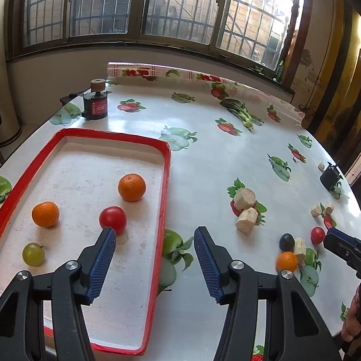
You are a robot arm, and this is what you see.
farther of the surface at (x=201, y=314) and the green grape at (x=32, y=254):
The surface at (x=201, y=314)
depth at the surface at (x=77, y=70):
112.2 cm
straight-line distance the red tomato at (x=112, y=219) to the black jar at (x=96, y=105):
28.4 cm
